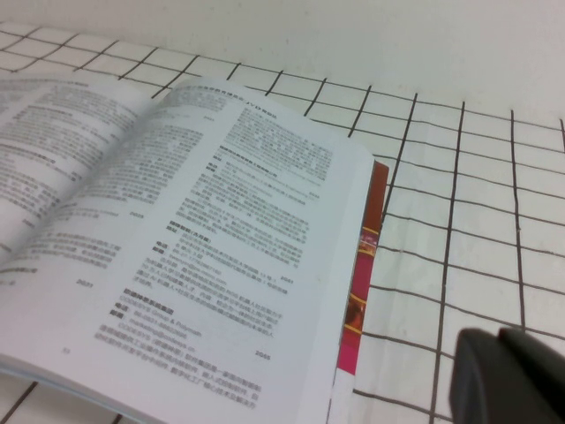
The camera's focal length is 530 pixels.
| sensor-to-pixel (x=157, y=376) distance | 24.8 centimetres. |
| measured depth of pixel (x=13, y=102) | 45.5 centimetres. |
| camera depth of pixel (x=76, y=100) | 46.6 centimetres. |
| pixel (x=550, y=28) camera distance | 47.4 centimetres. |
